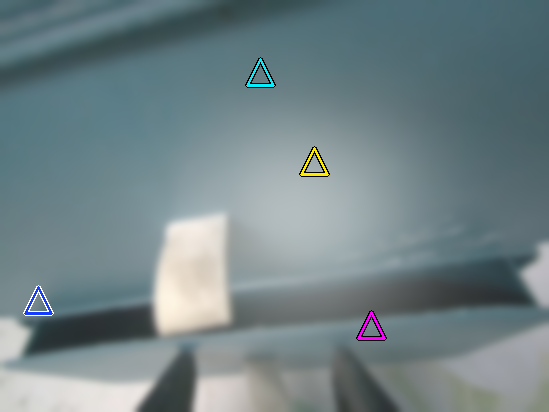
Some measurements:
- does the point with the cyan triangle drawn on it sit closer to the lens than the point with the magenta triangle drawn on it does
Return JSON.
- {"result": true}
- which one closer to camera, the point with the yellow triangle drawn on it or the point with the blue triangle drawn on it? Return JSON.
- {"result": "point with the yellow triangle drawn on it"}
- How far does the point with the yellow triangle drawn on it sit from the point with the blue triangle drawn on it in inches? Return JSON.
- {"result_in": 4.0}
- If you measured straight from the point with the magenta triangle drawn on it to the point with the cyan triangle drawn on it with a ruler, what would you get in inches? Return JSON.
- {"result_in": 2.7}
